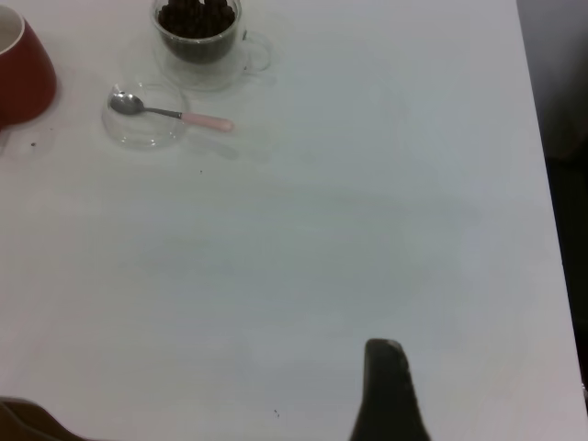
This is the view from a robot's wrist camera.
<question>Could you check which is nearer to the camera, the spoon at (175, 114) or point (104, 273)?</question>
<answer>Point (104, 273) is closer.</answer>
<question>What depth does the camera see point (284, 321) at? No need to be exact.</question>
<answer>48 centimetres or so.</answer>
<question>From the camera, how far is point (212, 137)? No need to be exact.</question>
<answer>Approximately 57 centimetres.</answer>
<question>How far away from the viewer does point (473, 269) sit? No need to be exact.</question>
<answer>Approximately 51 centimetres.</answer>
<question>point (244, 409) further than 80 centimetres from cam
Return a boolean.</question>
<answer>false</answer>
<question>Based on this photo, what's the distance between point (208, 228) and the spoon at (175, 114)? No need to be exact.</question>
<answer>roughly 14 centimetres</answer>
